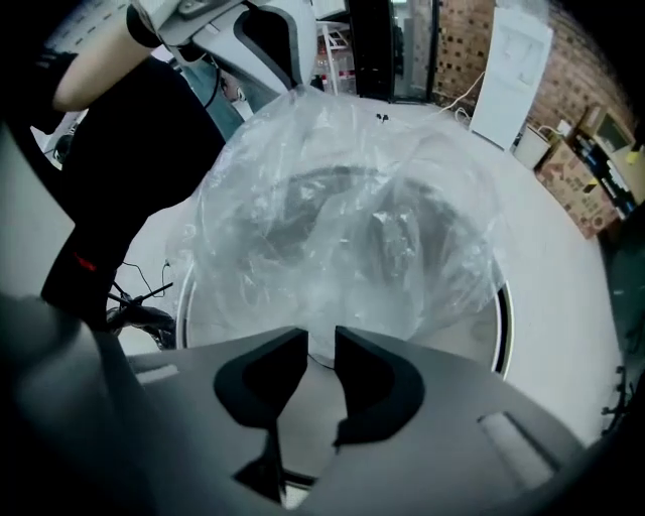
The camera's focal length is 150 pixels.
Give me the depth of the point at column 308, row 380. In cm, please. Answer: 29.4 centimetres
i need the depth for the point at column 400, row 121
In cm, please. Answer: 69.0 centimetres
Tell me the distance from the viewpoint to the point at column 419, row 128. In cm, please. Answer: 63.3 centimetres
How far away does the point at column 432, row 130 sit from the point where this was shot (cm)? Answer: 61.6 centimetres
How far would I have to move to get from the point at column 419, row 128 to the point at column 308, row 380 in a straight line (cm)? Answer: 121.8 centimetres
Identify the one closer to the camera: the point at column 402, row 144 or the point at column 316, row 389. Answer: the point at column 316, row 389
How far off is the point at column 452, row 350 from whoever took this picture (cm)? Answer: 25.9 centimetres
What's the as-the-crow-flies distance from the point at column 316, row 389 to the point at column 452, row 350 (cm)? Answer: 33.4 centimetres
